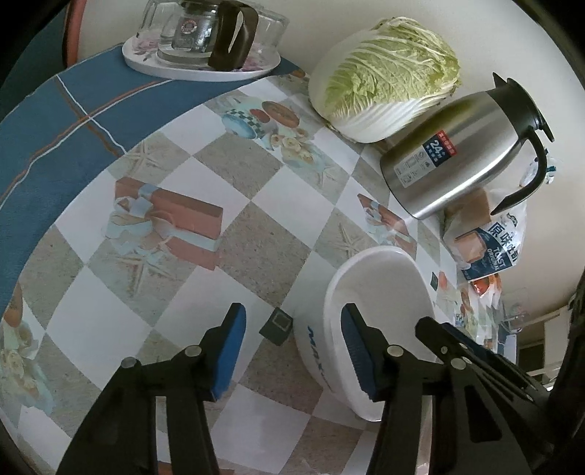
Q: Can the camera see the white bowl right now? Answer yes or no.
A: Yes
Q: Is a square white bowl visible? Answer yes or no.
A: No
